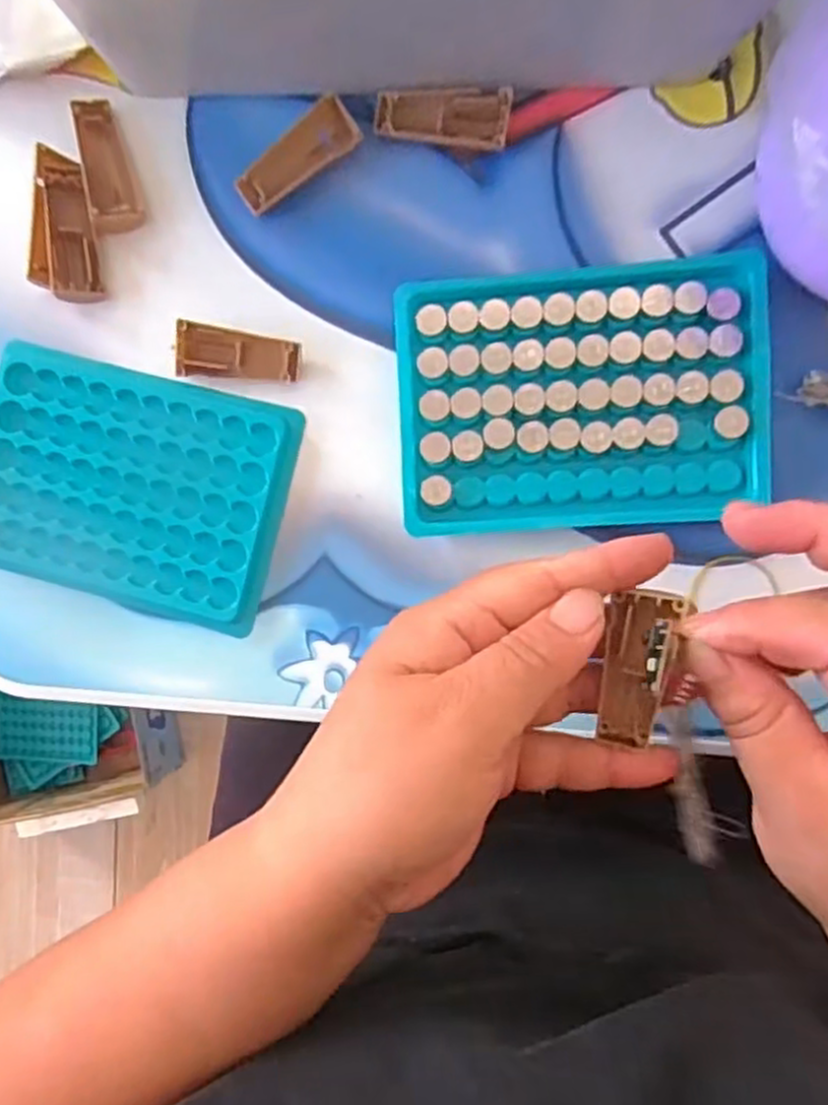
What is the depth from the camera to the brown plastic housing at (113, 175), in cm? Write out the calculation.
Edge pixels: (92, 100), (123, 233)
Physical span across the line of sight ≈ 5.5 cm
Apparent span = sqrt((123 - 92)^2 + (233 - 100)^2) = 137 px
Focal length ≈ 750 px
Distance from the camera = focal length * physical span / apparent span = 750 * 5.5 / 137 = 30.1 cm
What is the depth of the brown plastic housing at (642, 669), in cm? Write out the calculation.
Edge pixels: (648, 590), (634, 747)
Physical span across the line of sight ≈ 4.9 cm
Apparent span = sqrt((648 - 634)^2 + (747 - 590)^2) = 158 px
Distance from the camera = focal length * physical span / apparent span = 750 * 4.9 / 158 = 23.3 cm
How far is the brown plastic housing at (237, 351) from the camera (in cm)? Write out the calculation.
Edge pixels: (173, 348), (301, 356)
Physical span across the line of sight ≈ 5.1 cm
Apparent span = sqrt((301 - 173)^2 + (356 - 348)^2) = 128 px
Distance from the camera = focal length * physical span / apparent span = 750 * 5.1 / 128 = 29.9 cm
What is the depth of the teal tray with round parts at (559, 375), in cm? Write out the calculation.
Edge pixels: (398, 391), (771, 391)
Physical span across the line of sight ≈ 14.0 cm
Apparent span = 771 - 398 = 373 px
Distance from the camera = focal length * physical span / apparent span = 750 * 14.0 / 373 = 28.2 cm
